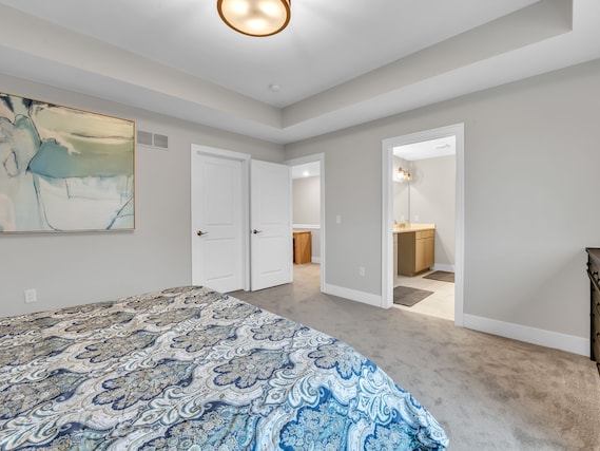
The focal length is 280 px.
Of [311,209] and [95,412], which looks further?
[311,209]

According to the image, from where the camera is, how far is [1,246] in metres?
2.40

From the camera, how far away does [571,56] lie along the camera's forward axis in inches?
83.1

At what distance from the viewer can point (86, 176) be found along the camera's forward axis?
8.96 ft

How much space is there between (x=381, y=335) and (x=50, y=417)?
2.46 meters

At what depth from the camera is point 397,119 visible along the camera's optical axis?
3.29 meters

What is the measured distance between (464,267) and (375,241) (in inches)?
40.8

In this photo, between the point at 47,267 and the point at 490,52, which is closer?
the point at 490,52

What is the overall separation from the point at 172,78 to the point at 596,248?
396 centimetres

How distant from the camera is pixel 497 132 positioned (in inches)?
102

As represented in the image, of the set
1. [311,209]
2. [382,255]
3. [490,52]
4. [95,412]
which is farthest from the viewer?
[311,209]

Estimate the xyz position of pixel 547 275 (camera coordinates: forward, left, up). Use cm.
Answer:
(238, -211, -42)

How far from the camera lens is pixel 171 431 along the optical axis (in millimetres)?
699

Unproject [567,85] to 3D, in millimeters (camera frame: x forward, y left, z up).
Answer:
(2256, -2164, 1133)

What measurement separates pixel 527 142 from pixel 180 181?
3604 mm

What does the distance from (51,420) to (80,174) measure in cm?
263

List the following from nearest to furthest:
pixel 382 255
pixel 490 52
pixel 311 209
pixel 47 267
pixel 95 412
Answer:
1. pixel 95 412
2. pixel 490 52
3. pixel 47 267
4. pixel 382 255
5. pixel 311 209

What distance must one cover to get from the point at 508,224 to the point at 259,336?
251cm

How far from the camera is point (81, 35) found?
7.50 ft

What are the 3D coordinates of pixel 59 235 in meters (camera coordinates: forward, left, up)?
(2.66, 2.25, -0.09)

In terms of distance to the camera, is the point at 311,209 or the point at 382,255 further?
the point at 311,209

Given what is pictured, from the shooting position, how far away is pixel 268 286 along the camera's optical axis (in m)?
4.38

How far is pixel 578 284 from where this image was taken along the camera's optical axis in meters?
2.25
